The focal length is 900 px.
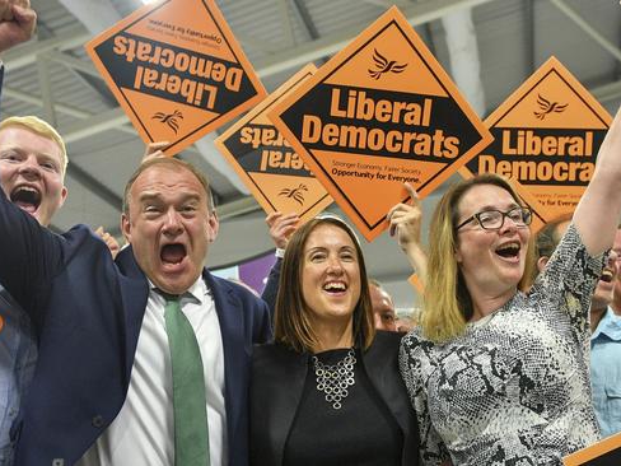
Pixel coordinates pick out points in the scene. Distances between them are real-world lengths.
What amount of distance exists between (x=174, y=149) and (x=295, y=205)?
0.70 meters

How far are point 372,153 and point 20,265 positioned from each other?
4.13ft

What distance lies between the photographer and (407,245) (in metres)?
2.56

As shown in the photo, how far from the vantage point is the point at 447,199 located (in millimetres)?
2304

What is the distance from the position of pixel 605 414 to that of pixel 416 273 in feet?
2.31

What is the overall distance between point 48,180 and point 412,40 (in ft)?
3.93

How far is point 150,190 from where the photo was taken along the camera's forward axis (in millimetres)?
2287

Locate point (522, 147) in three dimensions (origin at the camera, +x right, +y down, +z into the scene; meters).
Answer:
(0.79, -0.32, 3.33)

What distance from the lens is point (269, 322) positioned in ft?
8.24

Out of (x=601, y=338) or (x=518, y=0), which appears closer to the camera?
(x=601, y=338)

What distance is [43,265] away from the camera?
1.93 metres

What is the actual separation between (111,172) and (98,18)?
5.35m

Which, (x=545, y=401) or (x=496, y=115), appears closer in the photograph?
(x=545, y=401)

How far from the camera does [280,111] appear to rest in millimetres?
2769

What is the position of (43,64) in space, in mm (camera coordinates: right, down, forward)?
(-2217, -1403, 7502)

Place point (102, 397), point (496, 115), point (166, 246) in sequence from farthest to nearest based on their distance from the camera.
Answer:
1. point (496, 115)
2. point (166, 246)
3. point (102, 397)

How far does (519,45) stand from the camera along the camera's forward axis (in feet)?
32.3

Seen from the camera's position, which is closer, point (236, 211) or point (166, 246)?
point (166, 246)

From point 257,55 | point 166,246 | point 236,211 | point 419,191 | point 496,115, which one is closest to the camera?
point 166,246

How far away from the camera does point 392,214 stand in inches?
104

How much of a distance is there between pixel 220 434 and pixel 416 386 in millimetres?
483

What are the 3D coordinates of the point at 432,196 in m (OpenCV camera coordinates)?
(1.83, -0.55, 13.51)

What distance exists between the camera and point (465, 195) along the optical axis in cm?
227
